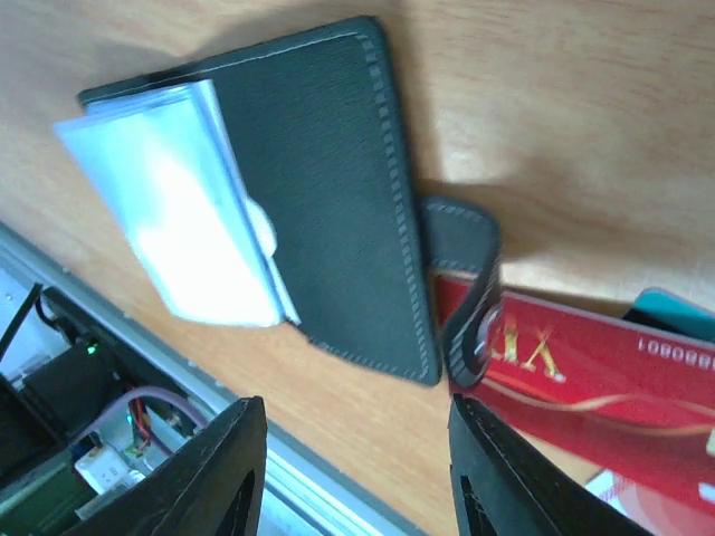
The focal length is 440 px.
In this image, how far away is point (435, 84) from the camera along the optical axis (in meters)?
0.099

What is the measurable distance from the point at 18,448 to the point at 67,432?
1.47 inches

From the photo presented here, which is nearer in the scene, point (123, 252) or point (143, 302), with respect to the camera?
point (123, 252)

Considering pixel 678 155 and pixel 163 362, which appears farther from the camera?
pixel 163 362

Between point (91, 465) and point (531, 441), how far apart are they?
841 mm

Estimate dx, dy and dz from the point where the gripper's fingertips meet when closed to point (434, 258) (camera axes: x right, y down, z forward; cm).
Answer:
(2.1, -3.6, 2.6)

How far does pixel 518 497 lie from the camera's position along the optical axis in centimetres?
6.0

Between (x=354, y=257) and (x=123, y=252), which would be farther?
(x=123, y=252)

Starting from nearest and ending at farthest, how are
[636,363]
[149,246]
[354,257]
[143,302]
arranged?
[636,363], [354,257], [149,246], [143,302]

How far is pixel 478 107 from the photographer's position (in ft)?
0.315

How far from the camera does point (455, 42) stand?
0.092m

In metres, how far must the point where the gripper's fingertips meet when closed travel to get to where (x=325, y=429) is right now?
0.148

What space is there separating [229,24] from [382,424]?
16.4cm

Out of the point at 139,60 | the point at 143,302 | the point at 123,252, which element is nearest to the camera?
the point at 139,60

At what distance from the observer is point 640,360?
0.101m

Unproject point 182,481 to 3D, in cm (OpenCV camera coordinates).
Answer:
(-2.4, 3.0, 6.0)

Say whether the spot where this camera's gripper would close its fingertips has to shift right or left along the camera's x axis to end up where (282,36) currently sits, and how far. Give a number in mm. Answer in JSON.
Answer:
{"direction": "left", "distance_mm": 19}

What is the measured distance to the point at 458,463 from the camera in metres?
0.093

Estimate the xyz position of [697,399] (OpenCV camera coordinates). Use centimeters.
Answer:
(7.7, 3.0, 9.7)

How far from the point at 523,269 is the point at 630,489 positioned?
0.246 ft

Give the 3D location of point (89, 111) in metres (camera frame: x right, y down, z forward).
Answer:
(-0.105, -0.061, 0.173)

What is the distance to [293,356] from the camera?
0.209 meters

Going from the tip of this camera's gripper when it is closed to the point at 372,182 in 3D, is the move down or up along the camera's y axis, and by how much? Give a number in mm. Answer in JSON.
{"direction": "up", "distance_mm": 56}

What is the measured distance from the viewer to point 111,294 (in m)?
0.328

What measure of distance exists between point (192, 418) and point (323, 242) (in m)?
0.266

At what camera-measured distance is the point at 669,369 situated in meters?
0.098

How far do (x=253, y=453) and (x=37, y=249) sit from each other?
421mm
